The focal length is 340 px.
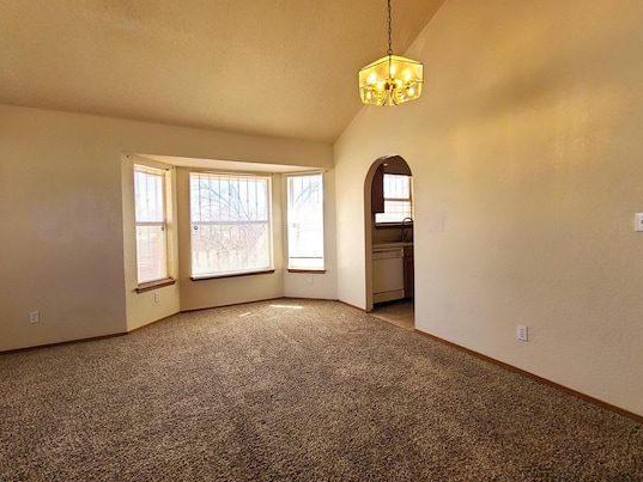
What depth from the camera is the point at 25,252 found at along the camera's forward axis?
138 inches

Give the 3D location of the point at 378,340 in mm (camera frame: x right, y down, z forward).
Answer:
(602, 1033, 3621)

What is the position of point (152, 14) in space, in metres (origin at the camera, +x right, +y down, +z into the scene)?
(-1.40, -1.88, 2.79)

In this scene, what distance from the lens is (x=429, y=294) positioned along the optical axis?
363 cm

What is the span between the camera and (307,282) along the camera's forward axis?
5.46 meters

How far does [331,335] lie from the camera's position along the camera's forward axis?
3793mm

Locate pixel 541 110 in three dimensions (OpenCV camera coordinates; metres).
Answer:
(1.62, -0.96, 2.49)

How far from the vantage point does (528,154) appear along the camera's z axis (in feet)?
8.51

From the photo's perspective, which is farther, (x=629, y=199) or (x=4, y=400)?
(x=4, y=400)

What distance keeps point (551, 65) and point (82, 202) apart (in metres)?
4.48

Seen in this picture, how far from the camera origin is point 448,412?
7.38 feet

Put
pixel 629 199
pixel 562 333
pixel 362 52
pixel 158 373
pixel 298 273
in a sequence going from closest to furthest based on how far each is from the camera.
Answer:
pixel 629 199
pixel 562 333
pixel 158 373
pixel 362 52
pixel 298 273

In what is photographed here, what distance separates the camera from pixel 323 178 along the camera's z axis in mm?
5257

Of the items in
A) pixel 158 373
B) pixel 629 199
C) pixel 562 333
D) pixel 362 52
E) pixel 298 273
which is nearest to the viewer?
pixel 629 199

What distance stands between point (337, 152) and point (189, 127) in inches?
82.0

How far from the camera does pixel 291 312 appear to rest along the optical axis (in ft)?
15.5

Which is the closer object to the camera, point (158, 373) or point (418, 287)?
point (158, 373)

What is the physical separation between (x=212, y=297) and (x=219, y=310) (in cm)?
24

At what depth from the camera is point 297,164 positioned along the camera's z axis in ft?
16.3

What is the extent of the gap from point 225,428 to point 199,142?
336cm

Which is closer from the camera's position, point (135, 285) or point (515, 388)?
point (515, 388)

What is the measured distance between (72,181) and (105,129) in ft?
2.18

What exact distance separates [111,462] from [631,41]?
3.77 m
